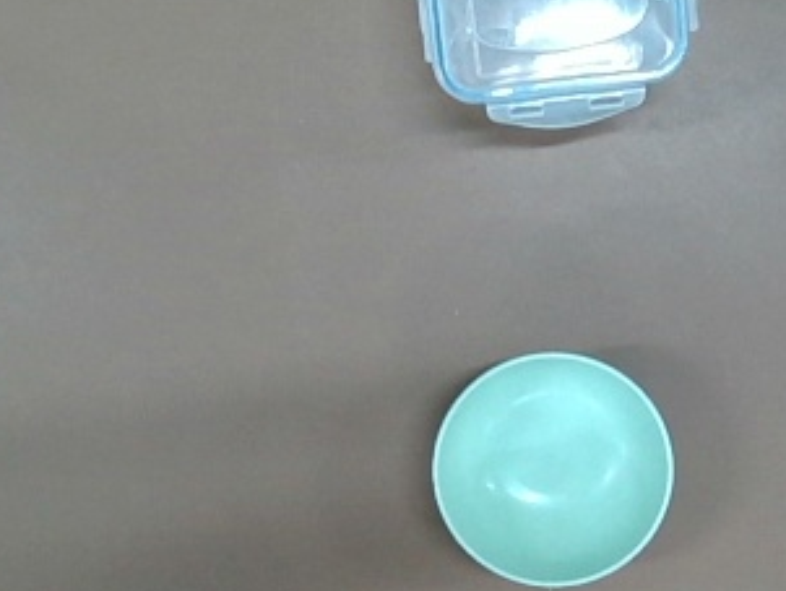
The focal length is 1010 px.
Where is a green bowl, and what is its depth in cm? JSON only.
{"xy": [550, 456], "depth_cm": 60.9}
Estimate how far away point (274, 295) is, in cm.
60.2
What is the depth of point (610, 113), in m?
0.55
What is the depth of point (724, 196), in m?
0.59
